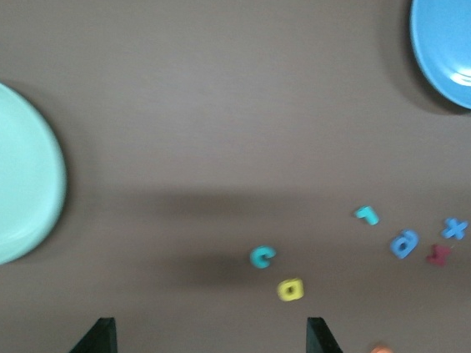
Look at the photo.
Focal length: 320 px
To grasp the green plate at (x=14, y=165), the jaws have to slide left.
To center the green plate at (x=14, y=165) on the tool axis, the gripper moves 8.7 inches left and 3.4 inches up.
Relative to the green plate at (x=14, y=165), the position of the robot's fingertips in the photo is lower.
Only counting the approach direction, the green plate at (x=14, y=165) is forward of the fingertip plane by 7.2 inches.
